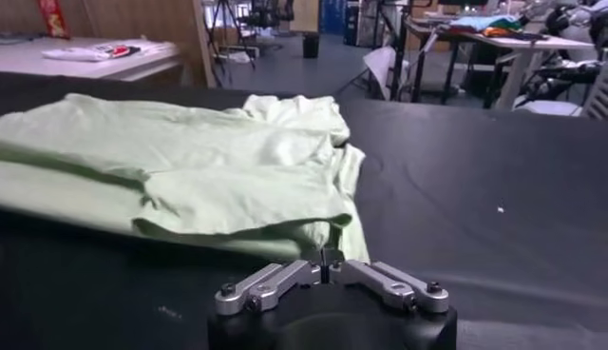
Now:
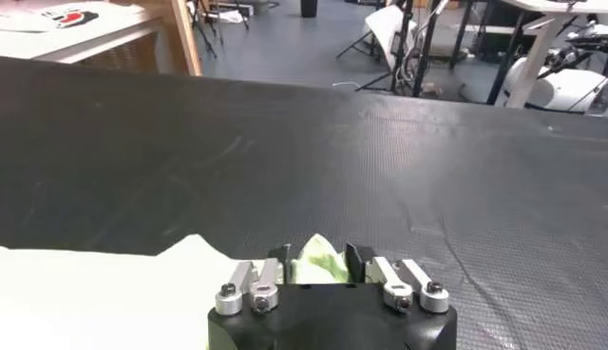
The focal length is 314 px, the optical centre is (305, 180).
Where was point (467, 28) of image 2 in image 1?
[456, 66]
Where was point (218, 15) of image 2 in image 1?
[228, 56]
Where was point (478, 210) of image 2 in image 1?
[432, 160]
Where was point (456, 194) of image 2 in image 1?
[418, 152]
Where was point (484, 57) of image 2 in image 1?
[475, 92]
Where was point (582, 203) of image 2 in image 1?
[504, 157]
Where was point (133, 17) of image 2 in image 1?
[166, 51]
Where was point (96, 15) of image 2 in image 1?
[138, 49]
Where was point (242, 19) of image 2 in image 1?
[249, 59]
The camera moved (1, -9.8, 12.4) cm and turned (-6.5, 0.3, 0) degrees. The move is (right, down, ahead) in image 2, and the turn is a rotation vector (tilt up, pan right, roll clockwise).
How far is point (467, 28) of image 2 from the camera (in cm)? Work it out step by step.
Same point in image 1: (456, 66)
Lens distortion: small
Corrected for the turn = (456, 66) rotated by (6.5, -0.3, 0) degrees = (461, 24)
Parallax in x = 461 − 467 = -6 px, too small to triangulate
Depth by eye ≈ 346.7 cm
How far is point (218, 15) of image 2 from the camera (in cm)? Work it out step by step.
Same point in image 1: (228, 56)
Lens distortion: small
Corrected for the turn = (228, 56) rotated by (6.5, -0.3, 0) degrees = (222, 12)
Parallax in x = 222 − 218 = 4 px, too small to triangulate
Depth by eye ≈ 406.6 cm
